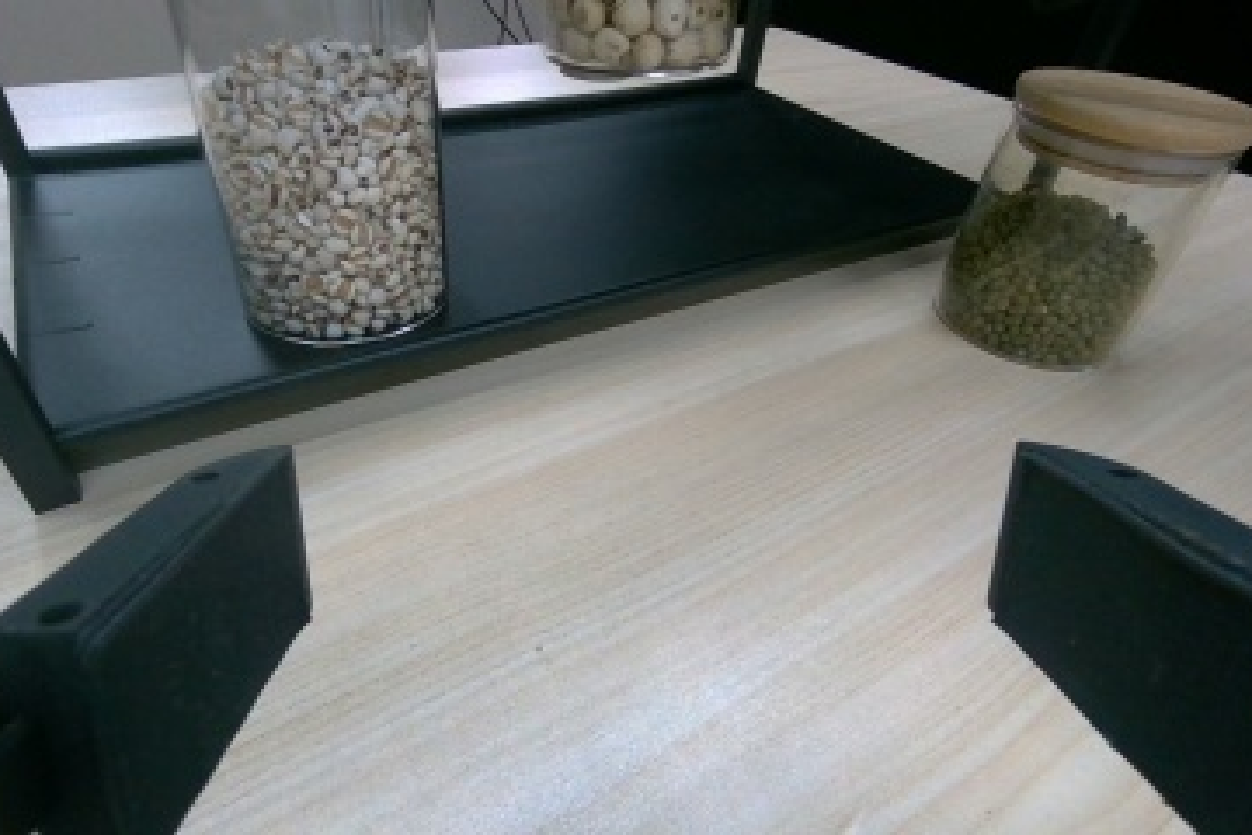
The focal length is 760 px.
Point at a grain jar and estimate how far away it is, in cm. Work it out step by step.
Position in the image: (325, 172)
Endpoints: (213, 175), (439, 166)
Apparent span = sqrt((439 - 213)^2 + (175 - 166)^2) = 226 px
Real span: about 6.2 cm
Depth = focal length * real span / apparent span = 760 * 6.2 / 226 = 20.8 cm
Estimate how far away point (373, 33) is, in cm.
19.1
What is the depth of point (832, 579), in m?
0.192
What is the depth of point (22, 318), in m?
0.240
